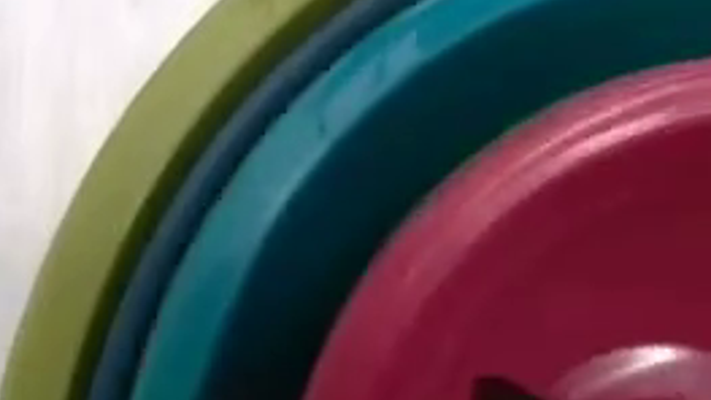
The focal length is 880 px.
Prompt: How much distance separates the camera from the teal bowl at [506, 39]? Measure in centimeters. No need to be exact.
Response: 11cm

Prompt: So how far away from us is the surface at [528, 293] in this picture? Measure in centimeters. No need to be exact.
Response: 11cm

